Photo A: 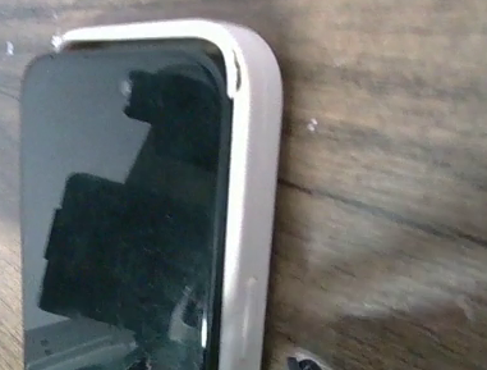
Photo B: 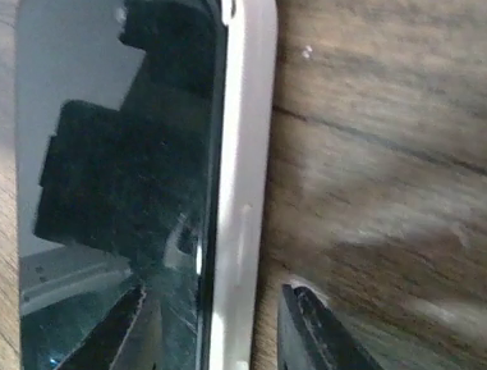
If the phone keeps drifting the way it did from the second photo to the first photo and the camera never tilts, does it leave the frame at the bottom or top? bottom
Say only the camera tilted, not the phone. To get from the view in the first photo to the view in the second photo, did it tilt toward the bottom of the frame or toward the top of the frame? toward the bottom of the frame
